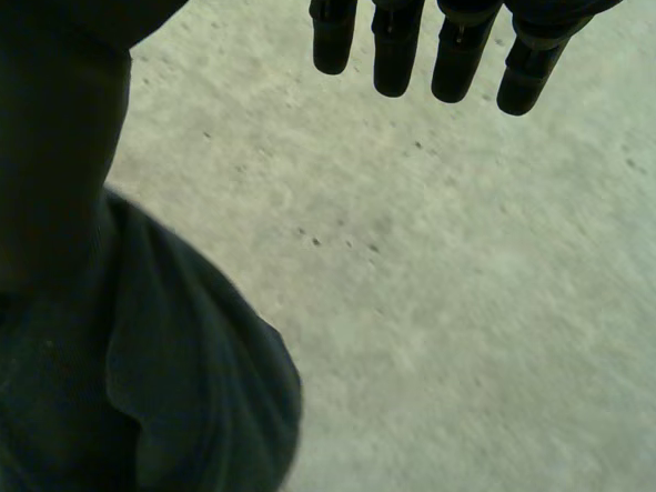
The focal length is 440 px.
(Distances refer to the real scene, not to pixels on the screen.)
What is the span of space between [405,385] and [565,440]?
0.232 m

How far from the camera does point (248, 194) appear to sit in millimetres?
550

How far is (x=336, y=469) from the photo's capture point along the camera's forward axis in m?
0.571

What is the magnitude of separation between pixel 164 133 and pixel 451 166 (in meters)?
0.365

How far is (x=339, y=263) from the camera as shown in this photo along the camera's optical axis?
562mm

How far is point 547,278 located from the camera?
0.582 metres

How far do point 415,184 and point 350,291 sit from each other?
0.526ft

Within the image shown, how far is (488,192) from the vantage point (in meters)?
0.573

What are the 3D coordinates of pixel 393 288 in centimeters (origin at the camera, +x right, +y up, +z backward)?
(8.4, -5.4, -56.8)

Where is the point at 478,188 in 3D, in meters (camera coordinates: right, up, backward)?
(0.195, 0.075, -0.572)

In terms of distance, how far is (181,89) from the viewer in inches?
21.25

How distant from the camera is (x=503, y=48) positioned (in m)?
0.567

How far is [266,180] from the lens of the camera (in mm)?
552

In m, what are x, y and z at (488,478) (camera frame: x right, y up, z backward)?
(0.215, -0.311, -0.586)

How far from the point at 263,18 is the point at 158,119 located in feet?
0.600

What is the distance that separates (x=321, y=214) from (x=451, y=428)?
329mm

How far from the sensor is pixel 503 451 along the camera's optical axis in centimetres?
58.6

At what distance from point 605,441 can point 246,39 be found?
2.325 ft
